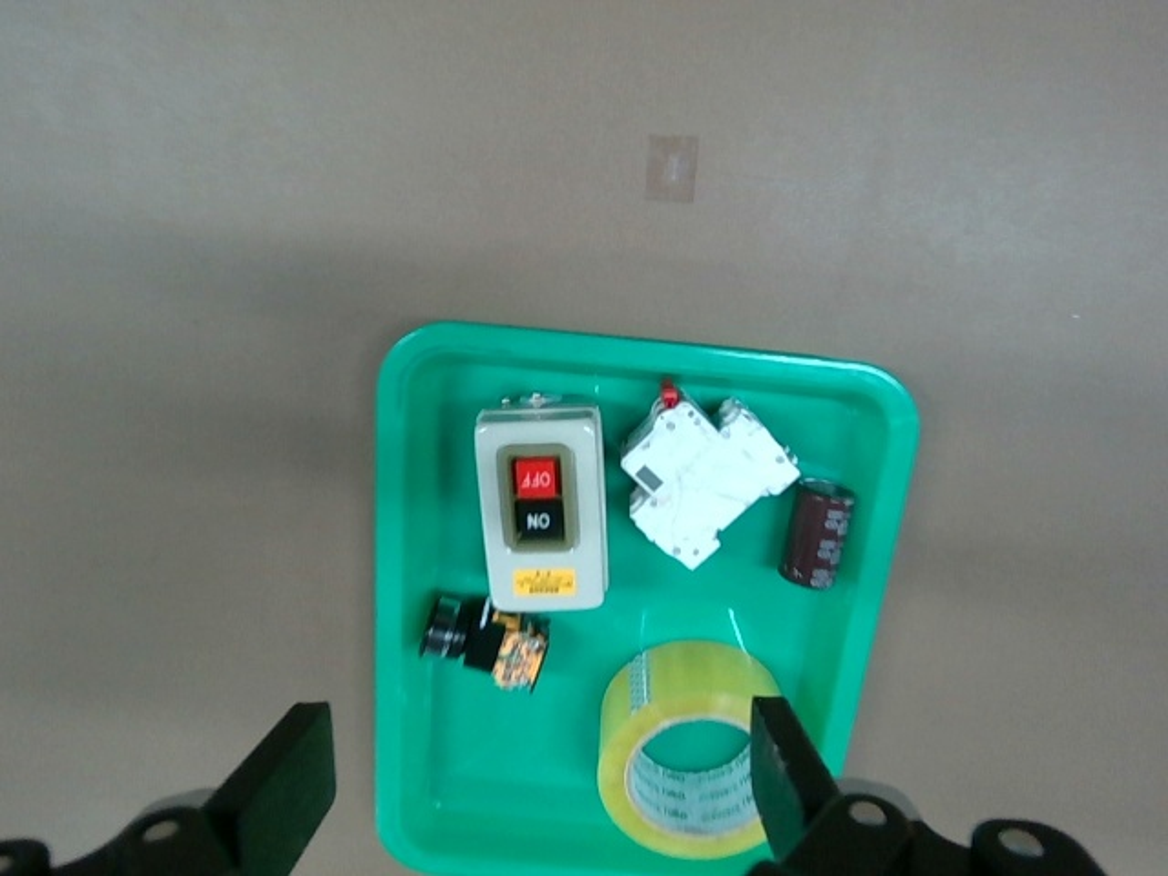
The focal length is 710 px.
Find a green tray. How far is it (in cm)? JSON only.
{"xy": [484, 767], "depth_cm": 43.6}
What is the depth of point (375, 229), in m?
0.345
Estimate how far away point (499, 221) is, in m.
0.343
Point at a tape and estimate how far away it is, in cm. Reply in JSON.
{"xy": [699, 813], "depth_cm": 40.2}
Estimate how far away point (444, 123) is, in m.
0.331
